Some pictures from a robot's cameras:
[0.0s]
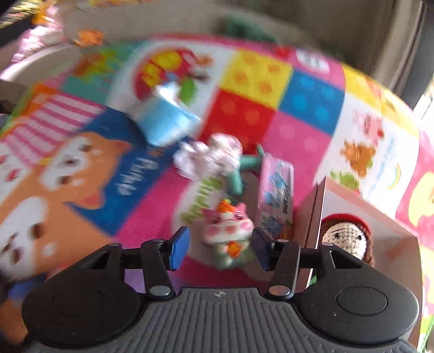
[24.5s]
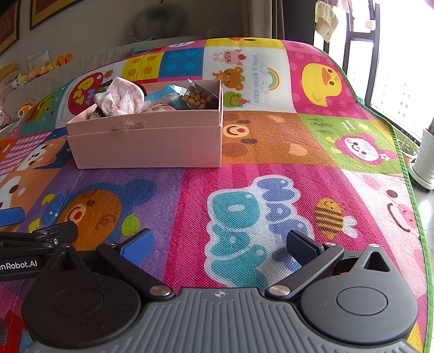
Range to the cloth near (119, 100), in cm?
21.7 centimetres

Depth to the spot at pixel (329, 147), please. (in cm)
28.8 centimetres

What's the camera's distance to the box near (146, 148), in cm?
21.3 centimetres

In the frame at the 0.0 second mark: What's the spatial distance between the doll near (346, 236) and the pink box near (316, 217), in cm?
3.8 centimetres

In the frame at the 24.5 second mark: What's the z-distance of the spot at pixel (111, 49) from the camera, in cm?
84.8 centimetres

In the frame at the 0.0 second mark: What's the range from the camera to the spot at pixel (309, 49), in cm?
64.6 centimetres

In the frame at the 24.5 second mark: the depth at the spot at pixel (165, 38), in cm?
89.7 centimetres

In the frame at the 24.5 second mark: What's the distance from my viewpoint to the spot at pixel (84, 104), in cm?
39.1 centimetres

